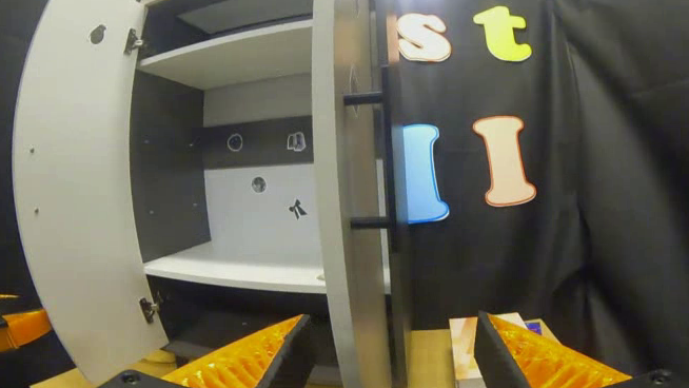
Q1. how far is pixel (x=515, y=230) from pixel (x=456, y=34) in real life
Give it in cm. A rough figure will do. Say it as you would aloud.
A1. Seventy-five centimetres.

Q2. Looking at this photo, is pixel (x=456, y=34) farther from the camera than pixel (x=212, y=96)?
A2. Yep.

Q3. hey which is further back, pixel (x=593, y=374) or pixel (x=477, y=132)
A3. Pixel (x=477, y=132).

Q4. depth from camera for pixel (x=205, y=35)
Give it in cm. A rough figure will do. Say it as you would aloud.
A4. Seventy-four centimetres.

